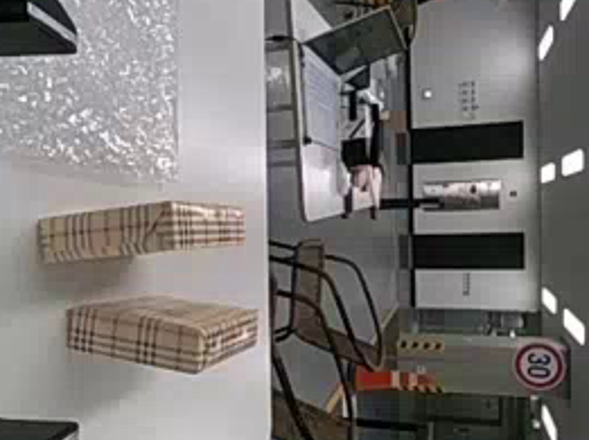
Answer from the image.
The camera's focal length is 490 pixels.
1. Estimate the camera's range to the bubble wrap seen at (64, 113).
Roughly 35.4 centimeters.
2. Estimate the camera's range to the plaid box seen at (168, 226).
Roughly 29.7 centimeters.
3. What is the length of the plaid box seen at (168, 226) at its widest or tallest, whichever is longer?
Roughly 13.8 centimeters.
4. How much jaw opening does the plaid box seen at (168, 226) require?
Roughly 2.9 centimeters.
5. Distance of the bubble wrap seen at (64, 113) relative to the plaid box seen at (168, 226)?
Roughly 13.7 centimeters.
